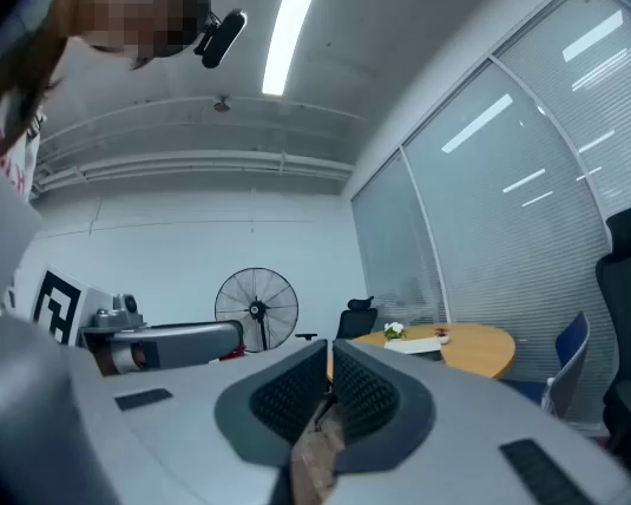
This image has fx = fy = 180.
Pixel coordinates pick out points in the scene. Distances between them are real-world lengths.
1. Length of the straight line joining point (x=179, y=262) and point (x=471, y=172)? Tell me briefly.
It's about 299 cm.
2. Measure how far point (x=474, y=282) and point (x=381, y=279) are from each other. Tell me briefly.
That's roughly 105 cm.
3. Determine whether point (x=381, y=279) is positioned at a distance of less than 250 cm from the camera. Yes or no?
Yes.
4. Say the depth of point (x=368, y=175). Tell me briefly.
I'd say 200 cm.
5. Ranking point (x=474, y=282) and point (x=348, y=100) by distance from the camera, which comes out farther? Tell me briefly.
Point (x=348, y=100), it's more distant.
6. How far from the camera would you say point (x=179, y=262) is? Tell me briefly.
Around 192 cm.
7. Report the depth value at point (x=402, y=266). Tell me briefly.
Somewhere near 159 cm.
